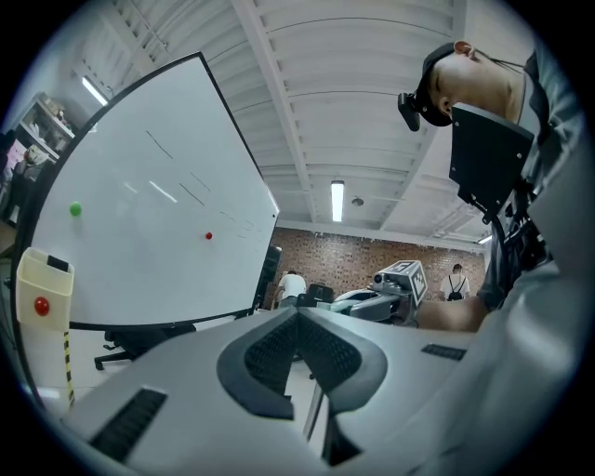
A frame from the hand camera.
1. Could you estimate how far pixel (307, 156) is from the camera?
Depth: 2.45 m.
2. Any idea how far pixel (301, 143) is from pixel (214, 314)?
It's about 2.62 m.
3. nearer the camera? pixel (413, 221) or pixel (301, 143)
That's pixel (301, 143).
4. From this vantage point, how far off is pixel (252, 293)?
1.15 m from the camera.
